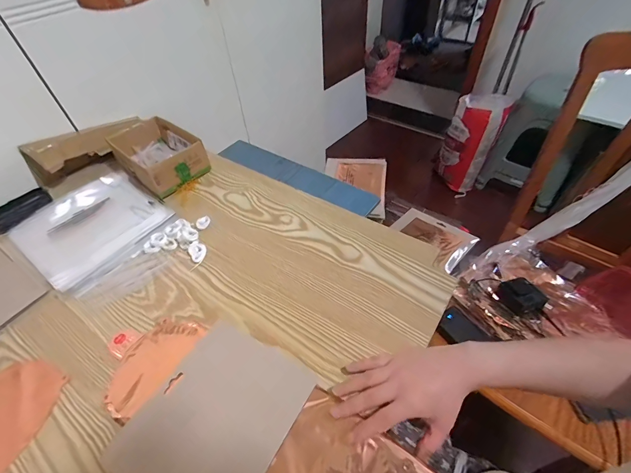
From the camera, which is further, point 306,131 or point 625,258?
point 306,131

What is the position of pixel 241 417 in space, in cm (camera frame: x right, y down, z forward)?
(-8.4, 20.8, 36.1)

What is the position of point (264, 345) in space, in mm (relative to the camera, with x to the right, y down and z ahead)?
(-67, 144, 415)

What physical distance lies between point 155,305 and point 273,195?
0.28 meters

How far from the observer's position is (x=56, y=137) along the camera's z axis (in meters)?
0.68

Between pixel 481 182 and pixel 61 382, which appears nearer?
pixel 61 382

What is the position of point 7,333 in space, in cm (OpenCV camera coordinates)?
(-44.2, 14.0, 45.3)

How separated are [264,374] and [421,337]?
0.21 meters

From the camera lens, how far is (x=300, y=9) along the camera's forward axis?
4.062ft

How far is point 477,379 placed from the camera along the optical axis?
33.8 centimetres

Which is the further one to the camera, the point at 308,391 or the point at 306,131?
the point at 306,131

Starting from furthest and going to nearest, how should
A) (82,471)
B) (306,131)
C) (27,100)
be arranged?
(306,131)
(27,100)
(82,471)

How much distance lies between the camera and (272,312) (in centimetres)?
45.1

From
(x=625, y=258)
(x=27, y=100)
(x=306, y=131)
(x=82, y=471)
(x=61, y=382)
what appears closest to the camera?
(x=82, y=471)

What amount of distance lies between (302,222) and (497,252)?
667mm

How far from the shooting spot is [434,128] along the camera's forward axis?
1.77 meters

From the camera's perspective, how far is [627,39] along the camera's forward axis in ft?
1.97

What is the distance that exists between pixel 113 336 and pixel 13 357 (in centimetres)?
13.3

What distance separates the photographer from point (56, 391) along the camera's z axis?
397 millimetres

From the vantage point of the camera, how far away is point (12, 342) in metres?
0.45

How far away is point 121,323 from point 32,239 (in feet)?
0.87

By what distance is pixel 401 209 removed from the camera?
0.89 metres

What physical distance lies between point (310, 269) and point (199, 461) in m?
0.28
